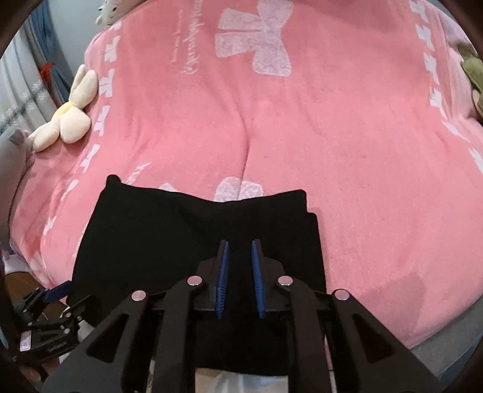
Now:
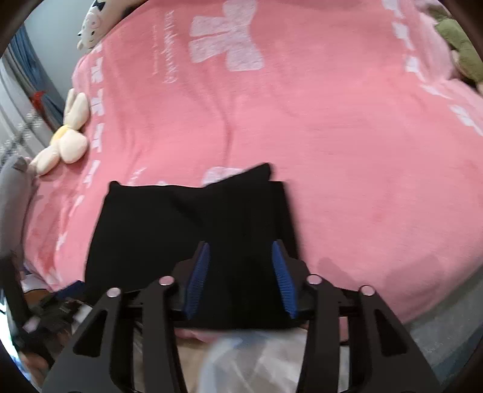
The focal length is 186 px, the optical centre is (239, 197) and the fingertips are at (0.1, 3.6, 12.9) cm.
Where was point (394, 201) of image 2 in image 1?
[416, 245]
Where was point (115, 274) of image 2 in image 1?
[108, 275]
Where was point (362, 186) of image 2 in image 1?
[388, 226]
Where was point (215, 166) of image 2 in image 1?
[230, 175]
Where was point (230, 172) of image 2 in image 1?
[248, 187]
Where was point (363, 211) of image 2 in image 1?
[387, 252]
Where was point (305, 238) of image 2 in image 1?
[328, 274]
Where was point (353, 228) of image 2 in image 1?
[377, 270]
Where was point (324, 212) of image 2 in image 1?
[350, 249]
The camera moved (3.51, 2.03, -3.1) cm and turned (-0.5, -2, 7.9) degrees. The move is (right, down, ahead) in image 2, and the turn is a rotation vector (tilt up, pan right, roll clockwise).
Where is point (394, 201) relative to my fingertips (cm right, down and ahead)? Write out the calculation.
Match in image 1: (416, 245)
Lens distortion: too large to triangulate
Depth by eye ≈ 15.7 cm
Right of the camera ≈ 17.6 cm
Down from the camera ≈ 0.5 cm
Offset = (right, down, depth) − fingertips = (17.6, 0.5, 15.7) − (0.1, 3.6, 12.9) = (17.5, -3.1, 2.8) cm
Would closing now pinch that exact spot? no
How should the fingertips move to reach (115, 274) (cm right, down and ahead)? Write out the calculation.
Match in image 1: (108, 275)
Lens distortion: too large to triangulate
Depth by eye ≈ 20.1 cm
Right of the camera ≈ -17.6 cm
Down from the camera ≈ 10.9 cm
Offset = (right, down, depth) − fingertips = (-17.6, 10.9, 20.1) − (0.1, 3.6, 12.9) = (-17.7, 7.3, 7.2) cm
Would closing now pinch that exact spot? no
